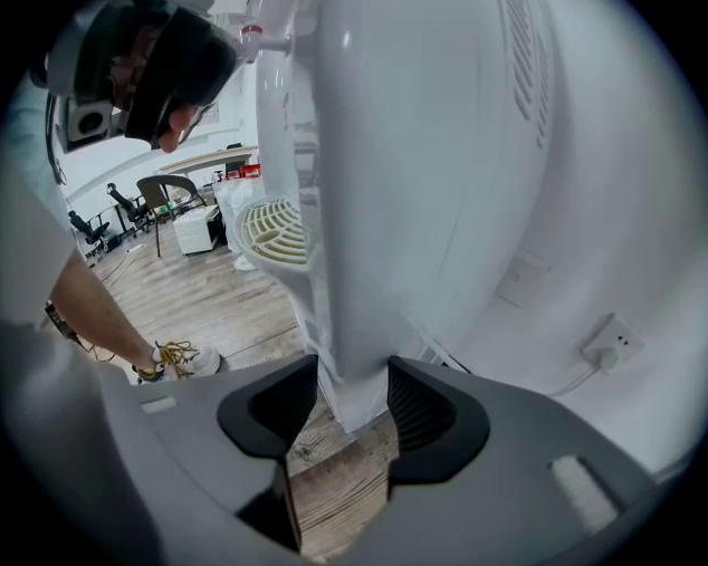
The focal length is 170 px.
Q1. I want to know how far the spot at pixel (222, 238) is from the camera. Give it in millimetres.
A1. 1113 millimetres.

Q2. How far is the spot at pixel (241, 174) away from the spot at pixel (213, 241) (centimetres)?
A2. 67.5 centimetres.

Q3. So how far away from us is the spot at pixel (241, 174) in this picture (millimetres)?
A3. 630 millimetres.

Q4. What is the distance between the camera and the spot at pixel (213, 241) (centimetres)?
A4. 102.2 centimetres.

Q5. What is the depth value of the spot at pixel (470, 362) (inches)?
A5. 13.6 inches.

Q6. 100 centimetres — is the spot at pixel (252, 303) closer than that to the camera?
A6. Yes.

